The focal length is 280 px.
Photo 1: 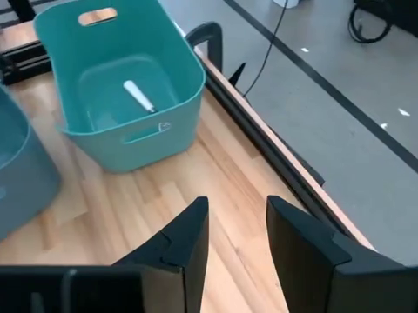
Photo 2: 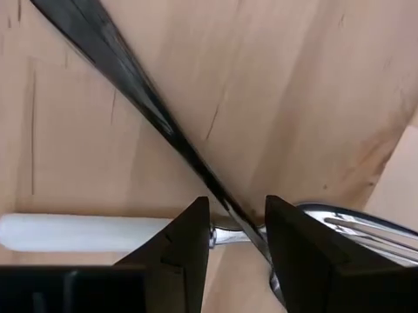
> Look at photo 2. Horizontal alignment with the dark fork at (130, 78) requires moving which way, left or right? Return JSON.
{"value": "left"}
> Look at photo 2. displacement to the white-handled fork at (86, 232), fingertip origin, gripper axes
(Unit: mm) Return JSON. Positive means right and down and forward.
{"right_mm": -61, "down_mm": 11, "forward_mm": -3}
